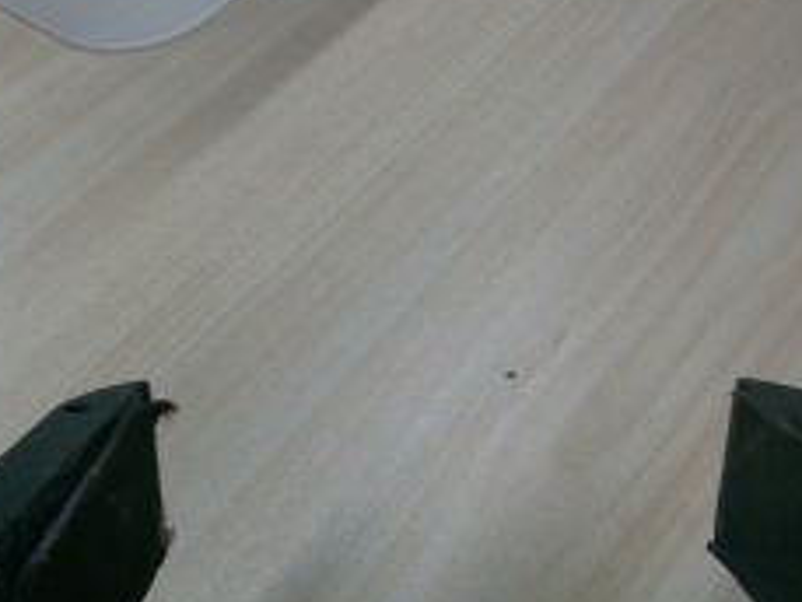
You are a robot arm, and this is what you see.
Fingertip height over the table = 2.6 cm.
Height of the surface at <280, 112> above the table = 0.0 cm.
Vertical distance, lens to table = 13.0 cm.
